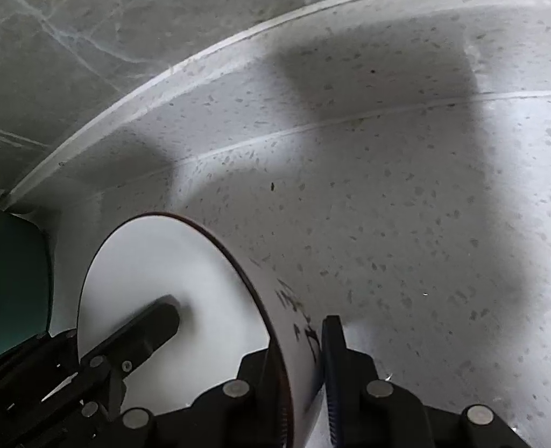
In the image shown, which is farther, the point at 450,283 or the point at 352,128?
the point at 352,128

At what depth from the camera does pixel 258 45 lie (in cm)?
11.5

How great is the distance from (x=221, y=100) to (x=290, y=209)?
0.204ft

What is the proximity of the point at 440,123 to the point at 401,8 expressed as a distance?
0.058 meters

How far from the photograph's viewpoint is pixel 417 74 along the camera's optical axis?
117mm

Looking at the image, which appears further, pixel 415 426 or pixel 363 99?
pixel 363 99

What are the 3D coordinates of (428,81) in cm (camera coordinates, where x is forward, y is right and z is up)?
(12.0, 6.4, 6.2)

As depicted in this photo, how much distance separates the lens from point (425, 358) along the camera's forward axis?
0.115 m

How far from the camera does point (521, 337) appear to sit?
9.6 centimetres

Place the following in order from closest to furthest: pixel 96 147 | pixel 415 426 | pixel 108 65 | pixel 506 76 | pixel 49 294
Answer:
pixel 415 426
pixel 506 76
pixel 108 65
pixel 96 147
pixel 49 294

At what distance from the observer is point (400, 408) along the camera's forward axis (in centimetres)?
6.6

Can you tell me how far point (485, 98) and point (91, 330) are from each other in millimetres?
214

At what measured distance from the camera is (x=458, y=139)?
0.401ft

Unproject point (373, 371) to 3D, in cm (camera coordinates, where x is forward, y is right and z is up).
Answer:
(8.5, 2.8, -4.2)

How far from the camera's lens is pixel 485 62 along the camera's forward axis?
103mm

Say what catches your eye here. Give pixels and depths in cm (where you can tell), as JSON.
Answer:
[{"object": "teal container", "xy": [18, 284]}, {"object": "speckled countertop", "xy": [464, 219], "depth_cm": 11.7}]

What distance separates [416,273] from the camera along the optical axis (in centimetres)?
12.4

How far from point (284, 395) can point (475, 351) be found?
81 mm
